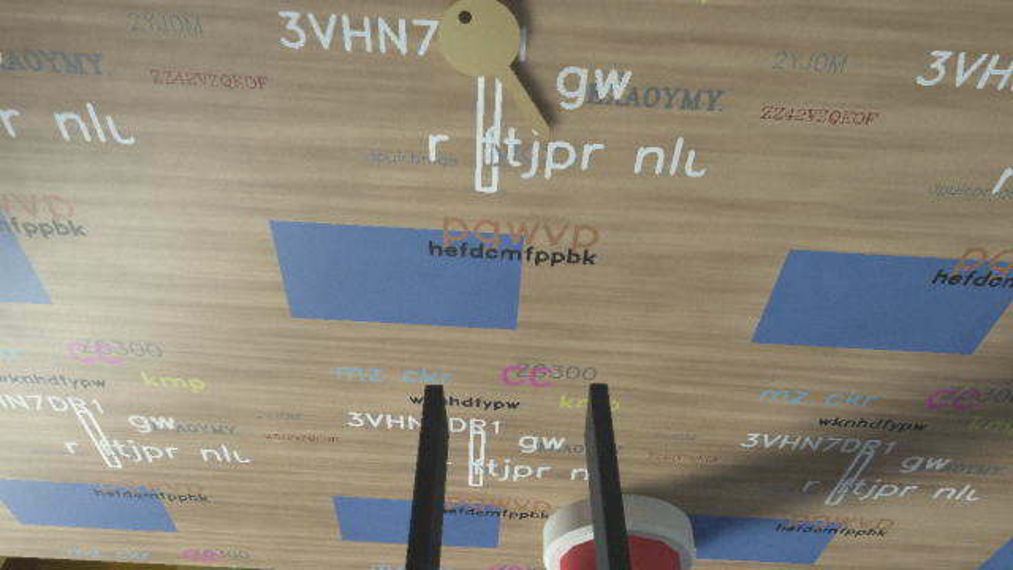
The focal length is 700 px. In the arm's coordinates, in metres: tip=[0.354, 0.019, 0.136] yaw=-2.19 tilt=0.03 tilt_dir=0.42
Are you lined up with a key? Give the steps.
Key: pixel (488, 49)
Going straight down, the gripper lands at: (522, 127)
Error right in the image ~ -0.011 m
Error up in the image ~ 0.029 m
Image right, in the arm's axes = (cos(yaw), sin(yaw)) = (cos(-2.19), sin(-2.19)) = (-0.580, -0.814)
Image up, in the arm's axes = (-sin(yaw), cos(yaw)) = (0.814, -0.580)
Move = error right * image right + error up * image up = -0.011 * (-0.580, -0.814) + 0.029 * (0.814, -0.580) = (0.030, -0.008) m
Goal = tip + move = (0.354, 0.019) + (0.030, -0.008) = (0.384, 0.011) m
Length of the move = sqrt(0.030**2 + (-0.008)**2) = 0.031 m
Lined up (within 0.02 m)? 0.031 >= 0.02, so no
